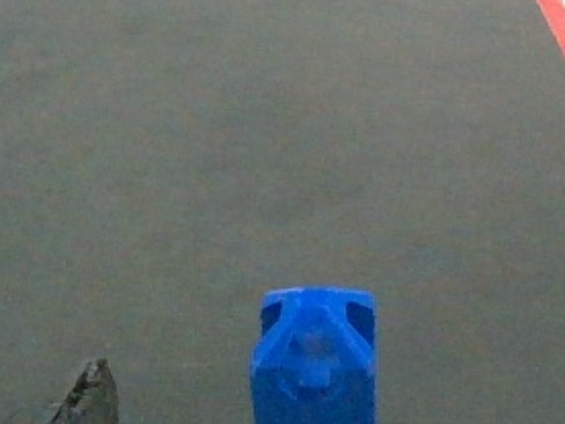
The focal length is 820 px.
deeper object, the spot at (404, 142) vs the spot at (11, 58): the spot at (11, 58)
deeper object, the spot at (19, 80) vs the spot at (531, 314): the spot at (19, 80)
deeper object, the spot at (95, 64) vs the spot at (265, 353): the spot at (95, 64)
